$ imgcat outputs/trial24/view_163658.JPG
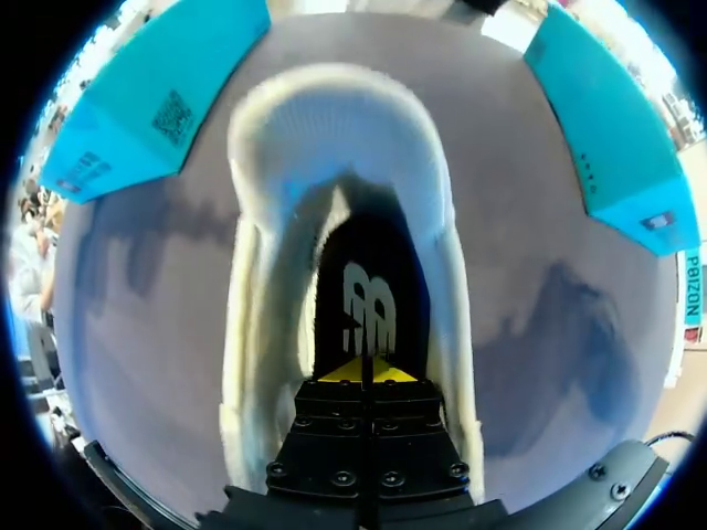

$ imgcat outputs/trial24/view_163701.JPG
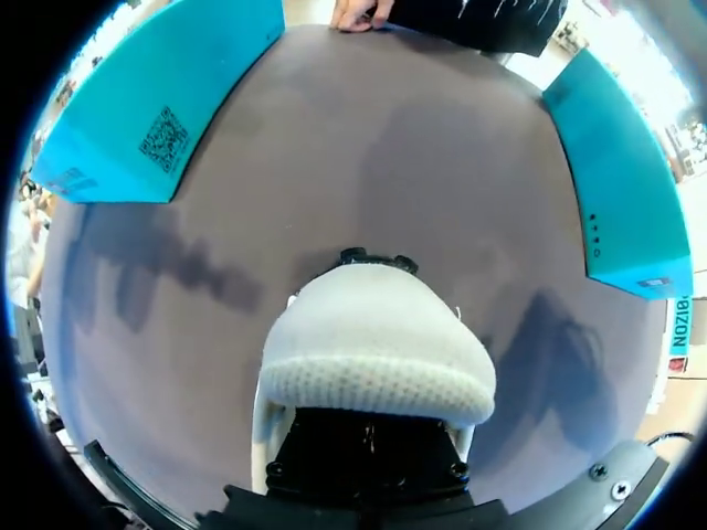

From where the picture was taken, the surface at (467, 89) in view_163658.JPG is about 167 millimeters away.
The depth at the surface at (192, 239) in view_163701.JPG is 138 millimeters.
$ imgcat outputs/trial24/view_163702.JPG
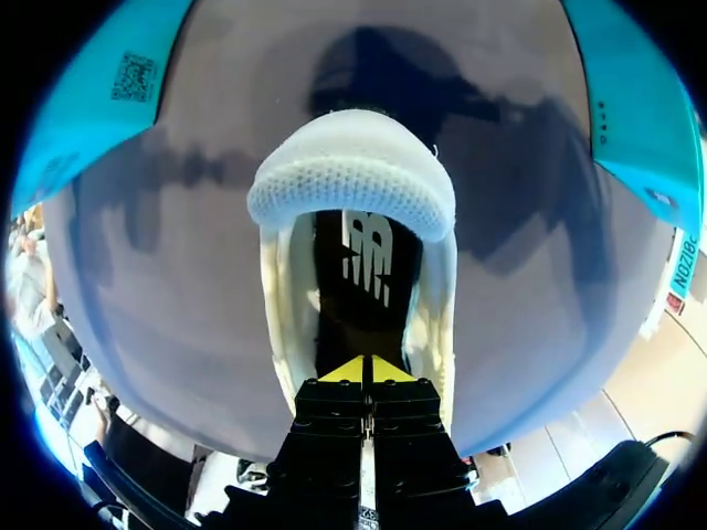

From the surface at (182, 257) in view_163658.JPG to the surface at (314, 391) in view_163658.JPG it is 158 millimeters.
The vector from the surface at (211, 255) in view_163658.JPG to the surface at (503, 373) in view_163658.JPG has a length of 236 millimeters.
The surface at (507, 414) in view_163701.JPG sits 143 millimeters from the camera.
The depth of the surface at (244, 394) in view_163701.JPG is 128 millimeters.
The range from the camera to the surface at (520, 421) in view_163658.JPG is 139 millimeters.
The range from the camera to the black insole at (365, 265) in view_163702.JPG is 122 millimeters.
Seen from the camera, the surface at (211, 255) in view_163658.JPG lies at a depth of 144 millimeters.
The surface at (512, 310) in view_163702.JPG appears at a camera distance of 201 millimeters.
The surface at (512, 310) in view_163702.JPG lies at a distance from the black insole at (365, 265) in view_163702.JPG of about 171 millimeters.
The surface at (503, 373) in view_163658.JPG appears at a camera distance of 143 millimeters.
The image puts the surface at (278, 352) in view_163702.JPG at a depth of 87 millimeters.
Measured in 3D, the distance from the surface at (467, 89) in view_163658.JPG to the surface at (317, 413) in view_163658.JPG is 280 millimeters.
